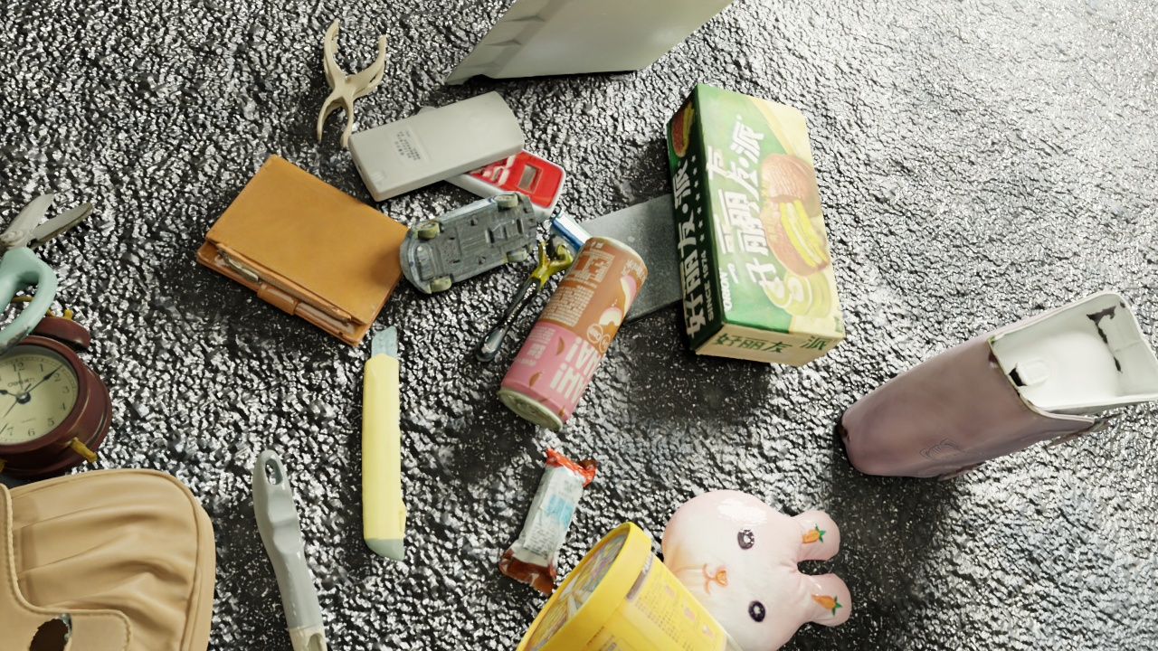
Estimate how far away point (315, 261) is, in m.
0.605
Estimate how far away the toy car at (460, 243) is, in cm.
64.7
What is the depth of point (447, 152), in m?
0.656
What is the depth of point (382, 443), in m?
0.584
